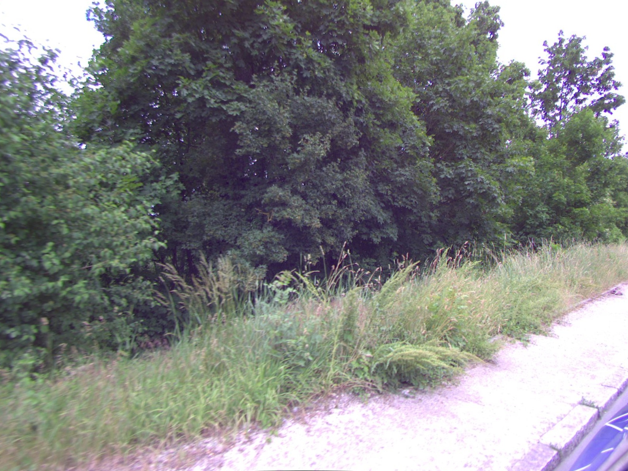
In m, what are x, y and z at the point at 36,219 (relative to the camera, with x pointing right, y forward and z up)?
(-2.47, 3.40, 0.14)

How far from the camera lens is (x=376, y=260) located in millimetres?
12327

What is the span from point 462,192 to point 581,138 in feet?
40.8

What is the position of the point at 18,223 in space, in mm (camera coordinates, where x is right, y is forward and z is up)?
(-2550, 3299, 102)

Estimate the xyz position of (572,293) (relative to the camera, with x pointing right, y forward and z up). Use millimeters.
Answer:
(5067, 7797, -1100)

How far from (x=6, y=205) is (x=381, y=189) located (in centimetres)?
842

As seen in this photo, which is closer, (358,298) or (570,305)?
(570,305)

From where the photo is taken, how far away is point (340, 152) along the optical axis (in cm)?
790

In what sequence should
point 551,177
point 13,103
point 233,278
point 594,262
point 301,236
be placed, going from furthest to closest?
1. point 551,177
2. point 594,262
3. point 301,236
4. point 233,278
5. point 13,103

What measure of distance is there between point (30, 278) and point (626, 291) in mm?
11846

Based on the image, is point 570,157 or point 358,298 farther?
point 570,157

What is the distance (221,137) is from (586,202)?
2031cm

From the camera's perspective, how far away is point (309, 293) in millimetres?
10739

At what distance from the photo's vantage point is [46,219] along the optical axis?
347 cm

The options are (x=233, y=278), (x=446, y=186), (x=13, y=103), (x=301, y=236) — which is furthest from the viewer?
(x=446, y=186)

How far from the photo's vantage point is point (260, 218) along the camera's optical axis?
8058 mm

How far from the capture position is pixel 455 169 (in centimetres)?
1160

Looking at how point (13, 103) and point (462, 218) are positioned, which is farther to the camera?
point (462, 218)

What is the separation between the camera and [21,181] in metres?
3.34

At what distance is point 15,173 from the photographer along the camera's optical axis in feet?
10.5

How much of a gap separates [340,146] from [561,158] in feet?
54.8

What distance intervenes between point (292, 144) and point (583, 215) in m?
19.0

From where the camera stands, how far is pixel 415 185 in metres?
10.8
